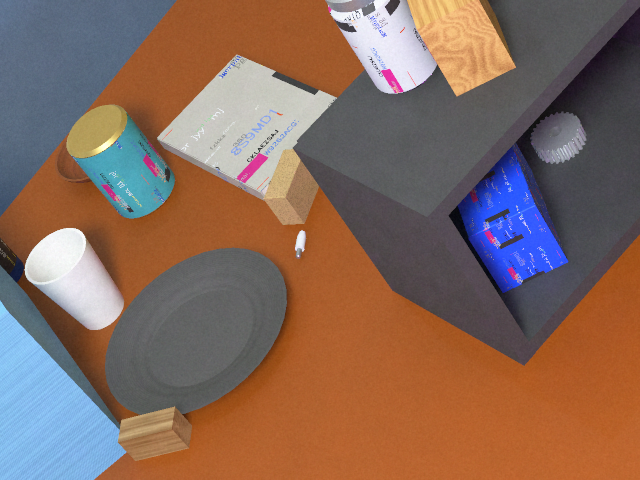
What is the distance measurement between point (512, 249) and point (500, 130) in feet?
0.507

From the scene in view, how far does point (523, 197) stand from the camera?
1579 millimetres

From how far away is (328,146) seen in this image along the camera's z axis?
5.135ft

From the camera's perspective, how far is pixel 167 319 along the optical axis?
183.6 cm

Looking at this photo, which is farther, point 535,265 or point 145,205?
point 145,205

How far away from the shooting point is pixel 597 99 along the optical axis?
1735 mm

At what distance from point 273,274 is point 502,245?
0.285 meters

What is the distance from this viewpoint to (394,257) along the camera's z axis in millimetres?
1622

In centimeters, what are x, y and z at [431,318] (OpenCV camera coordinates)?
(10.2, 7.2, 167.5)

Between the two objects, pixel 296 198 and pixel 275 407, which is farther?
pixel 296 198

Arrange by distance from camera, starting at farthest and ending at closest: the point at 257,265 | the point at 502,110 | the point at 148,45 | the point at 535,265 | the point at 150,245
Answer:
1. the point at 148,45
2. the point at 150,245
3. the point at 257,265
4. the point at 535,265
5. the point at 502,110

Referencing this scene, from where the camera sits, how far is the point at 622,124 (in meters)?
1.698

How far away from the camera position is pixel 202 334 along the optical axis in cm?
179.8

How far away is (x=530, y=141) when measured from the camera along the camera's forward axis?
1740mm

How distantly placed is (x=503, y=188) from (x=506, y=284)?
0.292ft

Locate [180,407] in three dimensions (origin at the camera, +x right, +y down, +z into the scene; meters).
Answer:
(-0.132, 0.159, 1.730)

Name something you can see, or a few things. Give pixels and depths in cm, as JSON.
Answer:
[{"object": "plate", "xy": [196, 331], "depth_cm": 180.4}, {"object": "box", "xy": [511, 223], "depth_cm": 157.6}]
